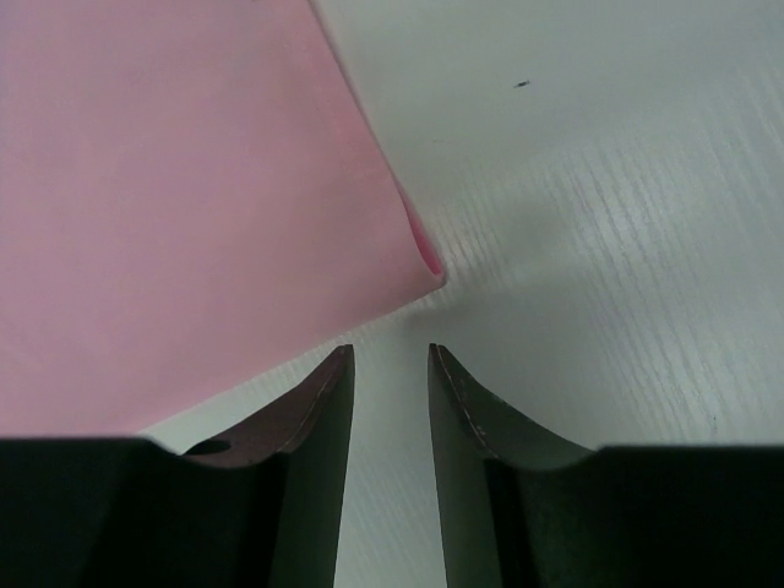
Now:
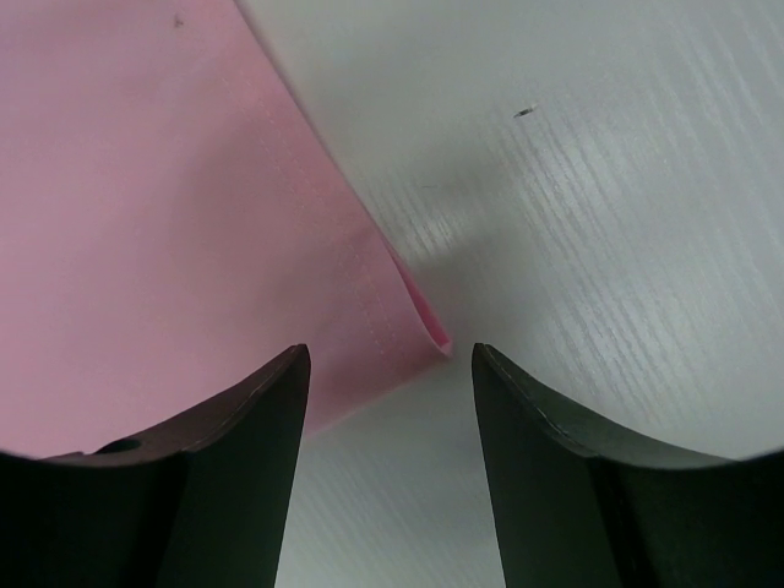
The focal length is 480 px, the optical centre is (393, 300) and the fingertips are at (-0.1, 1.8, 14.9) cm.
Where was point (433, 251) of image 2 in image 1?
[438, 199]
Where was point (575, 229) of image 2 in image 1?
[557, 186]
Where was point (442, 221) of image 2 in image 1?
[449, 173]
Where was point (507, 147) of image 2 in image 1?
[506, 111]
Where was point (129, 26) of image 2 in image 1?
out of view
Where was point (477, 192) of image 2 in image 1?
[477, 148]
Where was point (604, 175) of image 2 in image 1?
[588, 145]
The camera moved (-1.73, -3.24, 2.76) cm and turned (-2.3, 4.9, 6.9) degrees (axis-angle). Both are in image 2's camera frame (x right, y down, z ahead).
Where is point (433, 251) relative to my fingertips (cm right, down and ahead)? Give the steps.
In image 1: (438, 199)
Lens distortion: small
Without the rotation = (438, 199) rotated by (2.3, -4.9, -6.9) degrees = (383, 177)
Shift in y = 177 - 251 = -74 px
Pixels from centre = 177 - 300 = -123 px
Depth = (focal length × move down - pixels from centre × move ahead) / shift = (480 × (-3.24) - (-123) × 2.76) / (-74) = (-1555.2 - (-339.48)) / (-74) = -1215.72 / (-74) = 16.4 cm
Right of the camera = (x - centre x) × depth / focal length = (433 - 393) × 16.4 / 480 = 1.4 cm
Down from the camera = (y - centre y) × depth / focal length = (251 - 300) × 16.4 / 480 = -1.7 cm
From the fingertips = (right, down, depth) - fingertips = (1.4, -1.7, 16.4) - (-0.1, 1.8, 14.9) = (1.5, -3.5, 1.5) cm
Between the fingers? no
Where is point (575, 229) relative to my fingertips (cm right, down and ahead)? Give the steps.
In image 1: (557, 186)
Lens distortion: small
Without the rotation = (557, 186) rotated by (2.3, -4.9, -6.9) degrees = (498, 152)
Shift in x = 498 - 575 = -77 px
Pixels from centre = 498 - 393 = 105 px
Depth = (focal length × move right - pixels from centre × move ahead) / shift = (480 × (-1.73) - 105 × 2.76) / (-77) = (-830.4 - 289.8) / (-77) = -1120.2 / (-77) = 14.5 cm
Right of the camera = (x - centre x) × depth / focal length = (575 - 393) × 14.5 / 480 = 5.5 cm
Down from the camera = (y - centre y) × depth / focal length = (229 - 300) × 14.5 / 480 = -2.1 cm
From the fingertips = (right, down, depth) - fingertips = (5.5, -2.1, 14.5) - (-0.1, 1.8, 14.9) = (5.6, -3.9, -0.4) cm
Between the fingers? no
